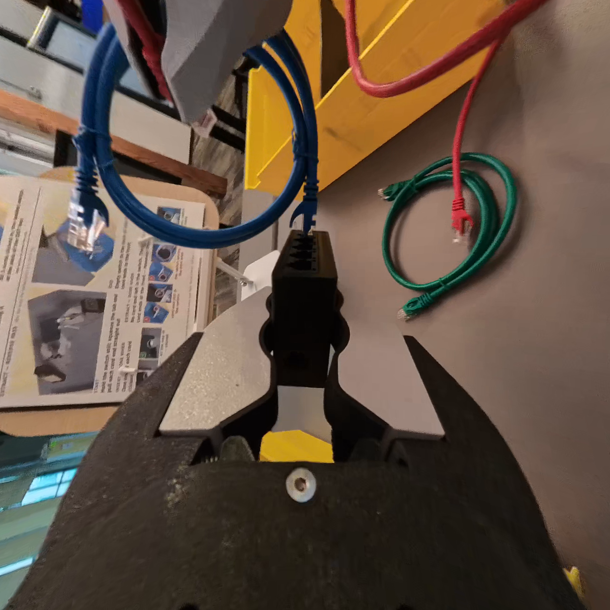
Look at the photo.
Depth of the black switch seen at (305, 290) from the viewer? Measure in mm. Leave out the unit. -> 93
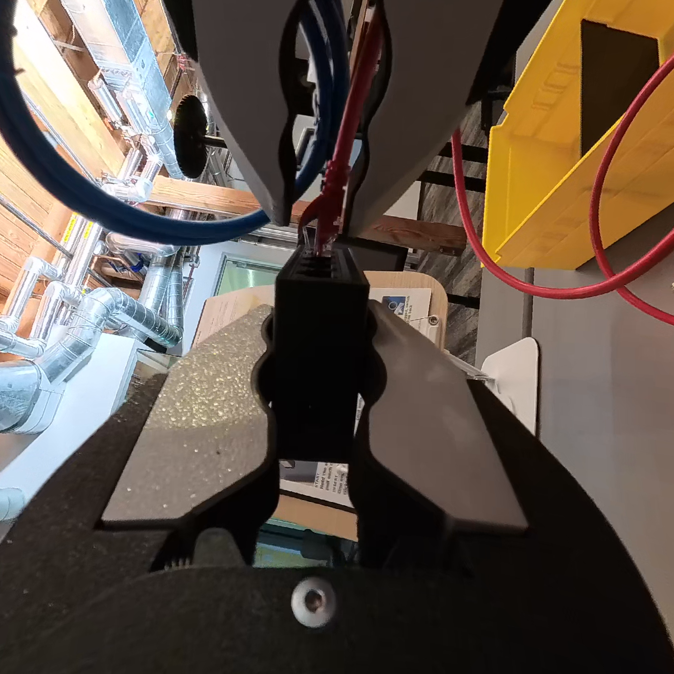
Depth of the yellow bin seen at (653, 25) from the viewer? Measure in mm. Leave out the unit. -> 372
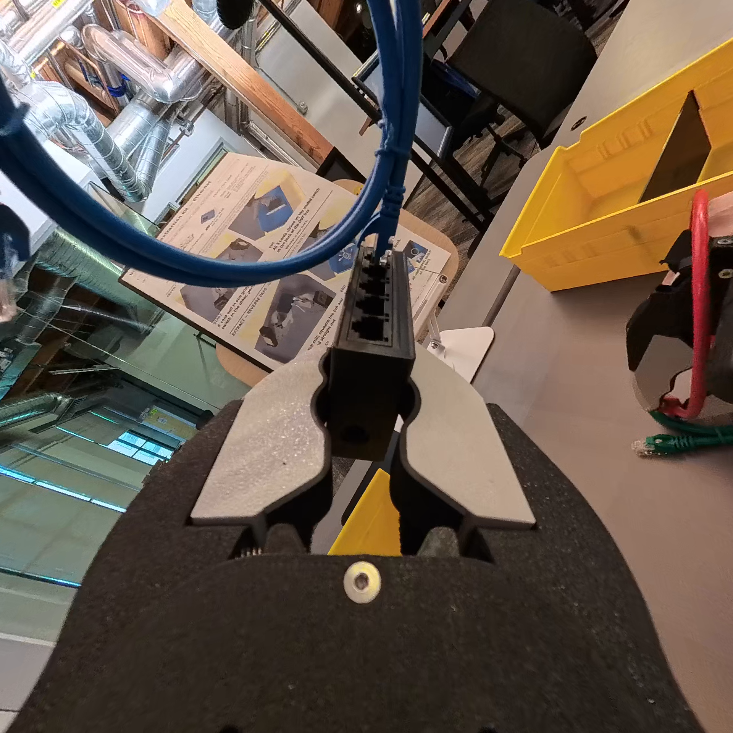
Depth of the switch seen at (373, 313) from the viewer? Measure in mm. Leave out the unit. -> 113
